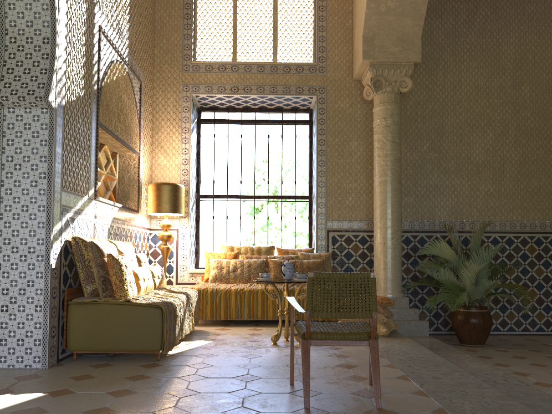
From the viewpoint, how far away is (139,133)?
9.89 metres

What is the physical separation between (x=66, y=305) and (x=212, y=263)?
417 centimetres

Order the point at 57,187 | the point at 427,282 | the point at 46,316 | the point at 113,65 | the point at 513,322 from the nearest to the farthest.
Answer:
the point at 46,316
the point at 57,187
the point at 113,65
the point at 427,282
the point at 513,322

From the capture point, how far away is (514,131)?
1121cm

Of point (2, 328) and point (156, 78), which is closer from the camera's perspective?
point (2, 328)

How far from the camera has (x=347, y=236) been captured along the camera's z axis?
35.8ft

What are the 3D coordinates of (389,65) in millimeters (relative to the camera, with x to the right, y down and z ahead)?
(2339, -2907, 10232)

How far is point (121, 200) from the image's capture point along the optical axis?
9.40 m

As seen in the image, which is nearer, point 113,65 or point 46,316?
point 46,316

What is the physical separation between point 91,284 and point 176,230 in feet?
14.7

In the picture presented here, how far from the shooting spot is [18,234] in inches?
230

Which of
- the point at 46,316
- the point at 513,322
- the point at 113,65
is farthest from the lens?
the point at 513,322

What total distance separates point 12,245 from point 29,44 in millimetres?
2436

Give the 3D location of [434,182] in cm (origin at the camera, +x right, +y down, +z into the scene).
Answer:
(355, -56, 1105)

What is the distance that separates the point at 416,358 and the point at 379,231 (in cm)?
397

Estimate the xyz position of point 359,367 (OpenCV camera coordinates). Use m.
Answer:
(1.02, 1.96, 5.91)

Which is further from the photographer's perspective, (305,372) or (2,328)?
(2,328)

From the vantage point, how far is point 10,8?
6048 millimetres

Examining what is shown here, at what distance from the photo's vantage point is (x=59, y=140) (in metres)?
6.15

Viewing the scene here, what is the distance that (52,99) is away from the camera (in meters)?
6.01

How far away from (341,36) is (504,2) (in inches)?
152

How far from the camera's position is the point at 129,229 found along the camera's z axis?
30.4 ft

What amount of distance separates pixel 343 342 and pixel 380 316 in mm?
3950
